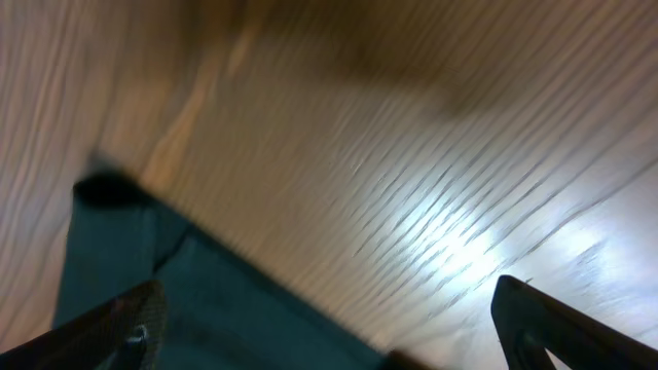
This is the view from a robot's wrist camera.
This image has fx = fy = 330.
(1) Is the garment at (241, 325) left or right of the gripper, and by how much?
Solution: Measured sideways from the fingers, the position of the garment is 57 mm to the left.
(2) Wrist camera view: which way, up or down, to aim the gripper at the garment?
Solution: To be aimed dead at the garment, I should move in my camera view down.
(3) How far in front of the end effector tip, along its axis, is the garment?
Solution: Depth-wise, along the approach, the garment lies in front of the fingers by 90 mm.
